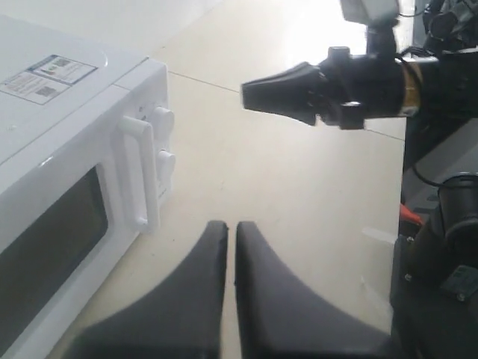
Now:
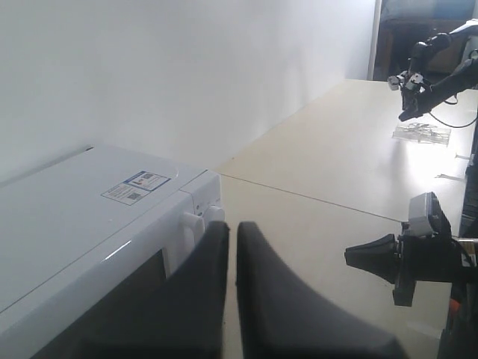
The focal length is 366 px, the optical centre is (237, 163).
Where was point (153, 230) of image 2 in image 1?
[83, 142]
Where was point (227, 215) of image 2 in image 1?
[164, 117]
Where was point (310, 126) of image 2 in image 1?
[250, 13]
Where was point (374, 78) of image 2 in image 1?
out of view
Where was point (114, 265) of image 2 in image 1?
[29, 193]
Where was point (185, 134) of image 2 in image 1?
[104, 10]
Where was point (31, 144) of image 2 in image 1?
out of view
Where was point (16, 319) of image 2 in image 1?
out of view
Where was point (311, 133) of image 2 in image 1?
[252, 22]
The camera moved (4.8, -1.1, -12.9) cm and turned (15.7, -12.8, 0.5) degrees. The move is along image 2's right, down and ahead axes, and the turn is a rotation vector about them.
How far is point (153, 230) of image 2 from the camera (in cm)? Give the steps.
Same point in image 1: (83, 142)
Lens distortion: small
With the camera's turn undone = (83, 142) rotated by (-15.7, 12.8, -0.5) degrees = (171, 243)
Shift in x = 171 − 153 = 18 px
Pixels from centre = 171 − 237 = -66 px
Depth = (focal length × move right − pixels from centre × move ahead) ÷ shift = (366 × 4.8 − (-66) × (-12.9)) ÷ 18 = (1756.8 − 851.4) ÷ 18 = 905.4 ÷ 18 = 50.3 cm
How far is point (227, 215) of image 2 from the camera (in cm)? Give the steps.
Same point in image 1: (164, 117)
Lens distortion: small
With the camera's turn undone = (164, 117) rotated by (-15.7, 12.8, -0.5) degrees = (247, 219)
Shift in x = 247 − 227 = 20 px
Pixels from centre = 247 − 237 = 10 px
Depth = (focal length × move right − pixels from centre × move ahead) ÷ shift = (366 × 4.8 − 10 × (-12.9)) ÷ 20 = (1756.8 − (-129)) ÷ 20 = 1885.8 ÷ 20 = 94.3 cm
